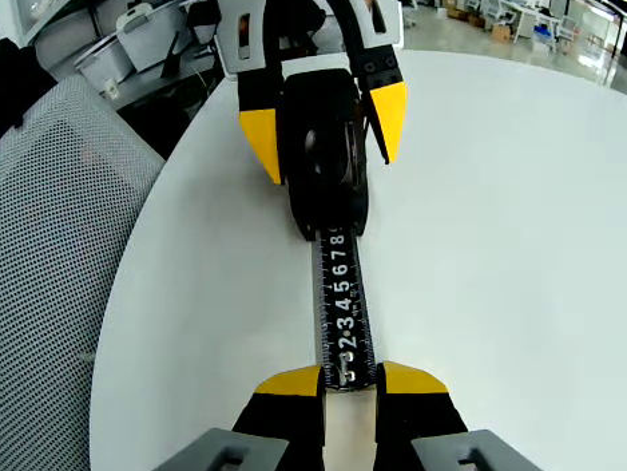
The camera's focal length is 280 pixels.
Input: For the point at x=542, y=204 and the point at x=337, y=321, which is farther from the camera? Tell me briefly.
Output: The point at x=542, y=204 is the more distant one.
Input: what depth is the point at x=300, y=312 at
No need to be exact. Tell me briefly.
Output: 148 millimetres or so.
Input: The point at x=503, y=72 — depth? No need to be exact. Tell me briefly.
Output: About 311 millimetres.
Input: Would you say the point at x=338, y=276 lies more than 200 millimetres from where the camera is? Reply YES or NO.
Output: NO.
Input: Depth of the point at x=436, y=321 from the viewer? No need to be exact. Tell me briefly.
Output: It's roughly 130 millimetres from the lens.
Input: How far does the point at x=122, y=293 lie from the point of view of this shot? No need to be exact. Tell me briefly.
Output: About 175 millimetres from the camera.
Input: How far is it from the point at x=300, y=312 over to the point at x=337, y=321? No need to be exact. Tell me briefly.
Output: Close to 26 millimetres.
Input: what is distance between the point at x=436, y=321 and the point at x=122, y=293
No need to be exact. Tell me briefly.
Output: Best guess: 212 millimetres.
